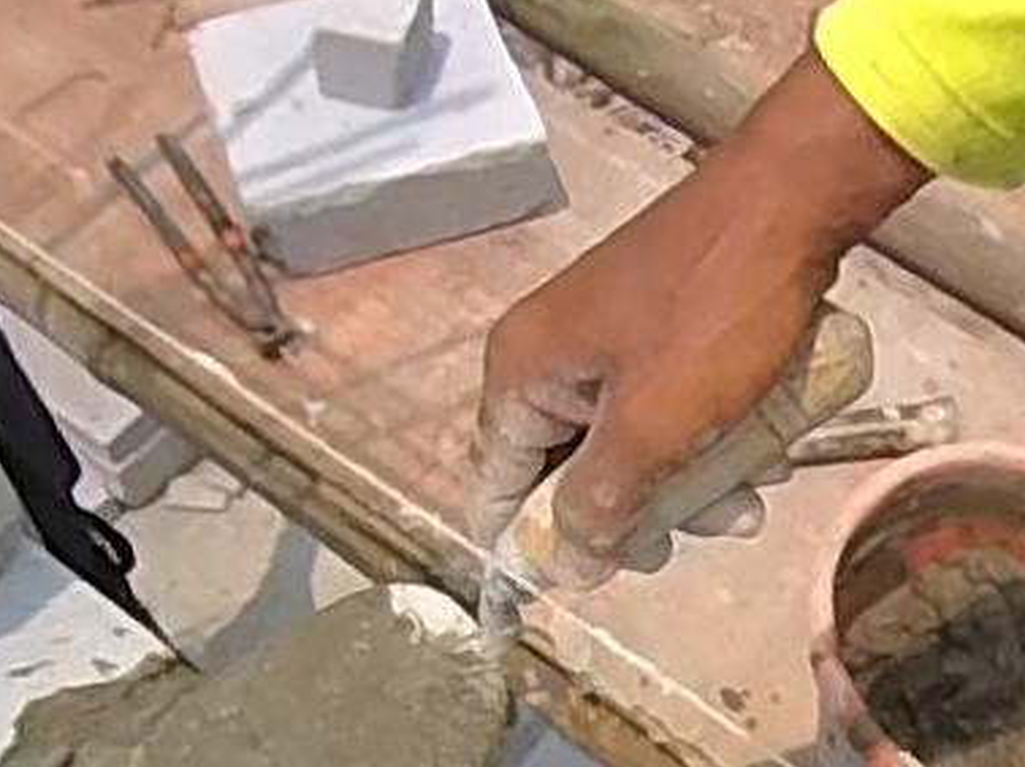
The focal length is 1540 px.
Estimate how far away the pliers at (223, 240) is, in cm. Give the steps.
Opposite edges: (123, 156), (277, 360)
Physical span parallel to the image plane ~ 18.2 cm
Span in pixels = sqrt((277 - 123)**2 + (360 - 156)**2) = 256 px
Depth = focal length * physical span / span in pixels = 1540 * 18.2 / 256 = 109.5 cm
